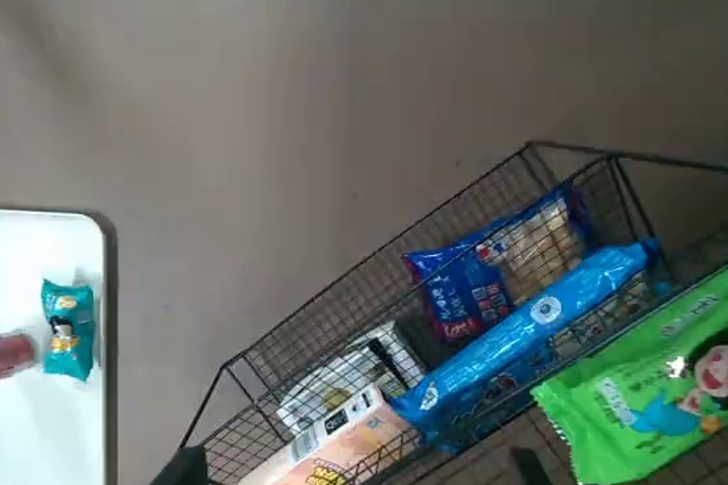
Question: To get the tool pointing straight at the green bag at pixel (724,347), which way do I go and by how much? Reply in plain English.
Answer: 0.131 metres right and 0.024 metres up to line up with the green bag.

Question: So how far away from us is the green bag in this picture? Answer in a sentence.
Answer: The depth is 0.184 metres.

